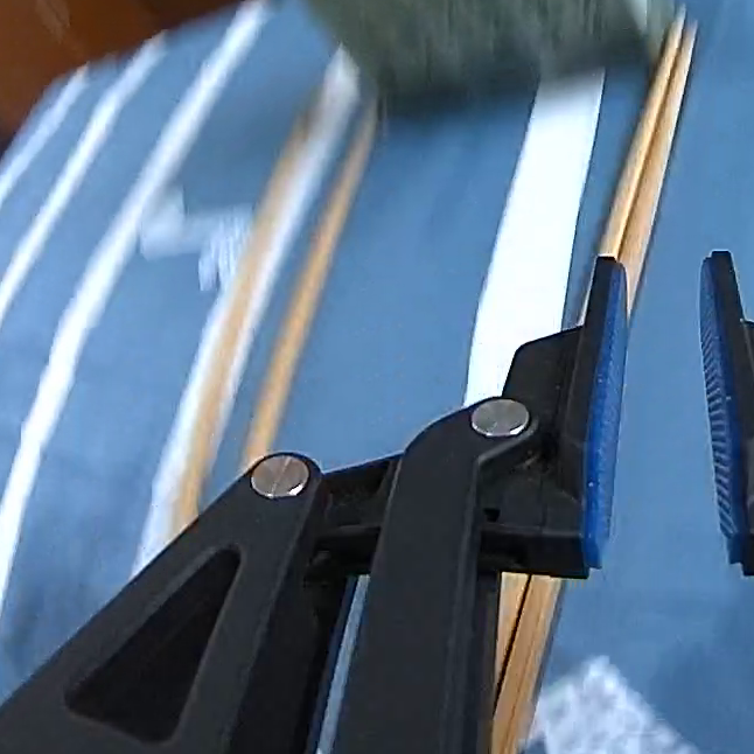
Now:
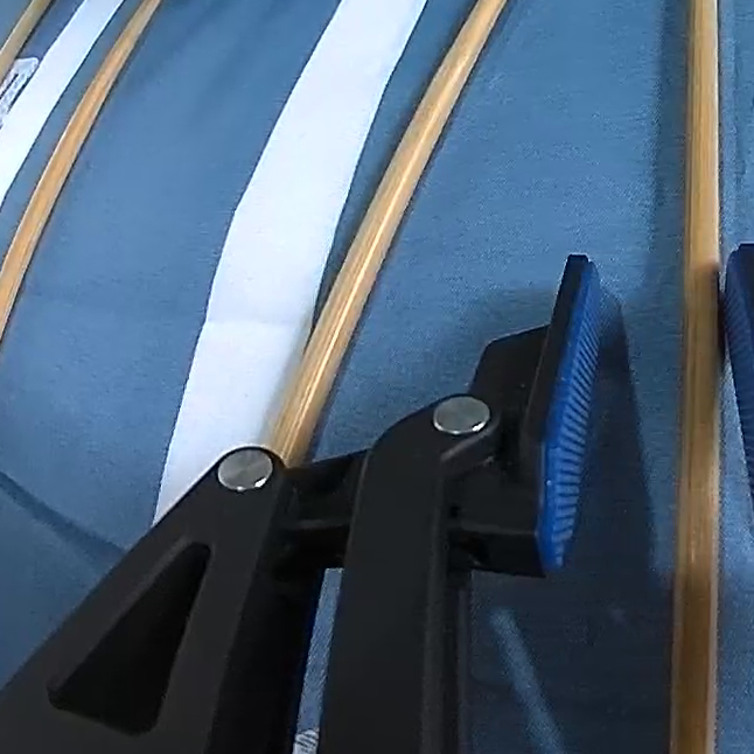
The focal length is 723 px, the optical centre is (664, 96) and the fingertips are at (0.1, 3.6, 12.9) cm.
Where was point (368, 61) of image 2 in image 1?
[558, 186]
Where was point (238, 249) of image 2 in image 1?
[484, 345]
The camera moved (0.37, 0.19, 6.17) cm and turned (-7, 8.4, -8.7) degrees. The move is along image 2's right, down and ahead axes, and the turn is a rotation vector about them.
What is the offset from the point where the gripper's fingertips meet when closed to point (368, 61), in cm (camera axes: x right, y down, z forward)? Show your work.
In image 1: (558, 186)
Lens distortion: too large to triangulate
Estimated depth ≈ 17.8 cm
Right of the camera ≈ -7.8 cm
Down from the camera ≈ -0.9 cm
Offset = (right, down, depth) − fingertips = (-7.8, -0.9, 17.8) − (0.1, 3.6, 12.9) = (-7.9, -4.5, 4.9) cm
Would closing now pinch that exact spot? no
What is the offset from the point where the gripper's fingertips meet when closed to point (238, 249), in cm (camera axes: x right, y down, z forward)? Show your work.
In image 1: (484, 345)
Lens distortion: too large to triangulate
Estimated depth ≈ 14.1 cm
Right of the camera ≈ -9.7 cm
Down from the camera ≈ 3.5 cm
Offset = (right, down, depth) − fingertips = (-9.7, 3.5, 14.1) − (0.1, 3.6, 12.9) = (-9.8, -0.1, 1.2) cm
Would closing now pinch that exact spot? no
